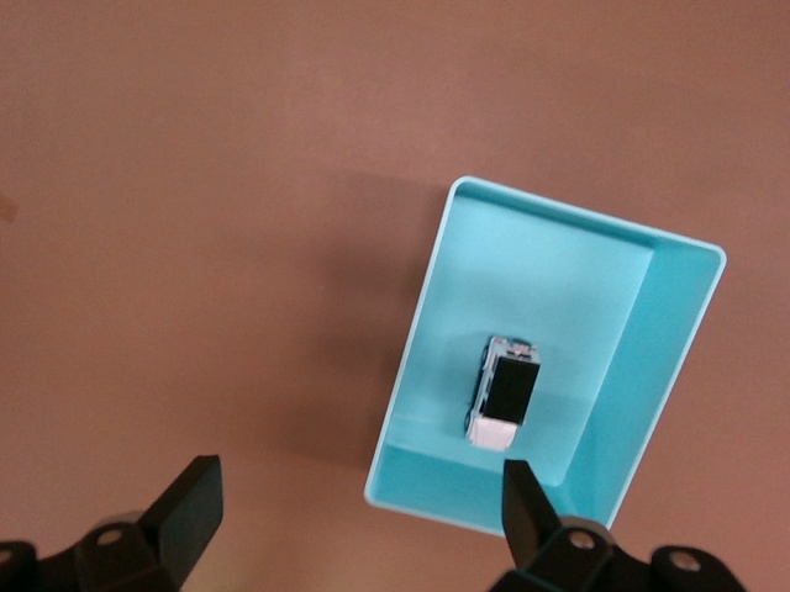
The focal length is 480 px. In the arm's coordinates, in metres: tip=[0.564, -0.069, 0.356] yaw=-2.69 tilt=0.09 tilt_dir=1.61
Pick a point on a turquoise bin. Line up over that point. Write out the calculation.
Turquoise bin: pixel (610, 292)
Where the gripper would land: (396, 287)
Gap right in the picture ≈ 0.226 m
Gap up in the picture ≈ -0.005 m
Picture right, in the arm's axes = (cos(yaw), sin(yaw)) = (cos(-2.69), sin(-2.69)) = (-0.900, -0.436)
Picture up, in the arm's axes = (-sin(yaw), cos(yaw)) = (0.436, -0.900)
Move = gap right × picture right + gap up × picture up = 0.226 × (-0.900, -0.436) + (-0.005) × (0.436, -0.900) = (-0.206, -0.094) m
New position = tip + move = (0.564, -0.069) + (-0.206, -0.094) = (0.358, -0.163) m
Distance to move = √((-0.206)² + (-0.094)²) = 0.226 m
Lined up before moving (within 0.02 m)? 0.226 ≥ 0.02, so no
